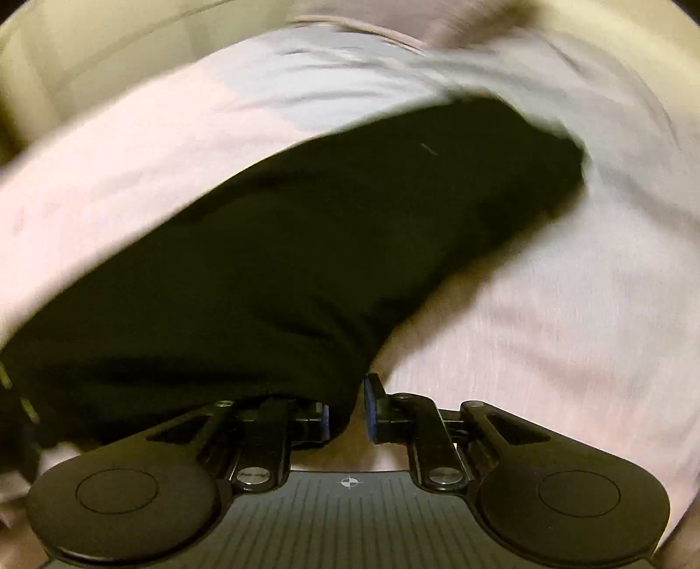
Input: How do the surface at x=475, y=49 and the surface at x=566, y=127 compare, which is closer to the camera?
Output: The surface at x=566, y=127
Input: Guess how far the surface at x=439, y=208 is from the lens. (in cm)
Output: About 22.1cm
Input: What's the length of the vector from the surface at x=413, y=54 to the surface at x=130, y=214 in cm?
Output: About 63.1cm
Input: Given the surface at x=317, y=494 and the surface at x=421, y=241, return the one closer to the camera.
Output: The surface at x=317, y=494
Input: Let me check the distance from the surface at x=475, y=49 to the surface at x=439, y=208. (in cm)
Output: About 65.1cm
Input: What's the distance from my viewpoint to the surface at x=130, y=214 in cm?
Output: About 33.5cm
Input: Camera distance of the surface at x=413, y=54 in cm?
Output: About 53.2cm
